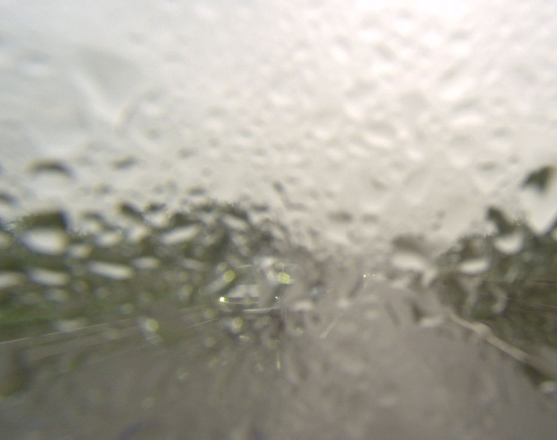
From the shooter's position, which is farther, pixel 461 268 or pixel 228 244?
pixel 228 244

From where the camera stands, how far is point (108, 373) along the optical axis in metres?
7.70

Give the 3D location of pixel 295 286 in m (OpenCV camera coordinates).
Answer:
(0.61, 2.07, 12.73)

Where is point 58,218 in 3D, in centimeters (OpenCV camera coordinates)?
(-1321, 25, 2986)

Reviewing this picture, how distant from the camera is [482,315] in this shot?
11066 millimetres

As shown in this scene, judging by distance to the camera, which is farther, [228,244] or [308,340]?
[228,244]

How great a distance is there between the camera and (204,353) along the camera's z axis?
9041mm

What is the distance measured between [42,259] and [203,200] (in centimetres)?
3353

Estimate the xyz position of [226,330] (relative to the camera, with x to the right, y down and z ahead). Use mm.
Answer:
(-1320, 3077, 11600)

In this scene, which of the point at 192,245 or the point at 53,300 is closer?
the point at 53,300

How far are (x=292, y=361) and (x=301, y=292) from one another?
703cm

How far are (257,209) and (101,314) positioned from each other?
167 feet

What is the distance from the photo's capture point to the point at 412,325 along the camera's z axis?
36.6ft

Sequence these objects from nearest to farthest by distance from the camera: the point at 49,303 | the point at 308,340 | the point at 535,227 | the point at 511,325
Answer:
the point at 308,340, the point at 511,325, the point at 49,303, the point at 535,227

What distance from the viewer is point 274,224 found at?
262ft

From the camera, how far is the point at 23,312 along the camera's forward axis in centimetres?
2151

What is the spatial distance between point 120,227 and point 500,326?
132 ft

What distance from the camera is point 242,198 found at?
72091 mm

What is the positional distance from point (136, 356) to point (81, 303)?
17.7m

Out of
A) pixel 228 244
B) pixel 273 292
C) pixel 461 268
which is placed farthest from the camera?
pixel 228 244

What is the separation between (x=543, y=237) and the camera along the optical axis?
6664 cm

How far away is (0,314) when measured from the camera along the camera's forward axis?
2054 centimetres

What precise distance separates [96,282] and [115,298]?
1554 mm
